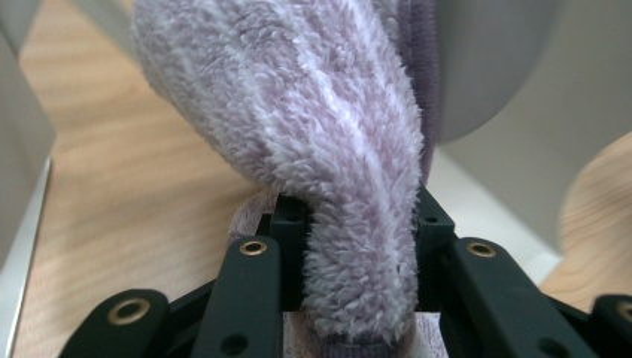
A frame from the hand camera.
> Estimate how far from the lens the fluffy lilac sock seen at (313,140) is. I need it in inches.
3.1 in
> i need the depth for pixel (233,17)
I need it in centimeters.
8.1 cm
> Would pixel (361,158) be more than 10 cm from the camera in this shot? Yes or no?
No
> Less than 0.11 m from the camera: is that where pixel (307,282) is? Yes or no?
Yes
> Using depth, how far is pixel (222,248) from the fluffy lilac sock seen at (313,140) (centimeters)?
9.8 cm
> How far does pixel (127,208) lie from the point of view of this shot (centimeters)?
15.9 cm
